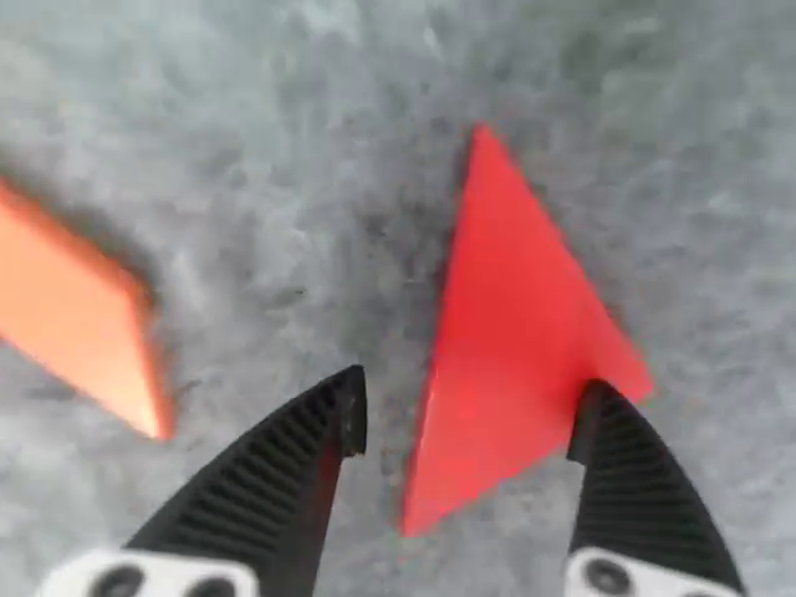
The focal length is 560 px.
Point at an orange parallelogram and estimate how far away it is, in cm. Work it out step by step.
Pixel: (88, 306)
Edges: (43, 365), (118, 261)
Size in the image = √((118 - 43)² + (365 - 261)²) = 128 px
Physical size ≈ 2.8 cm
Distance = focal length × physical size / size in the image = 560 × 2.8 / 128 = 12.2 cm
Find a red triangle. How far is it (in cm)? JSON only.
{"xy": [518, 361], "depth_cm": 12.1}
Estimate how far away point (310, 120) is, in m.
0.110
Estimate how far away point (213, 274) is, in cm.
12.0
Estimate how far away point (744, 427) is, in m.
0.132
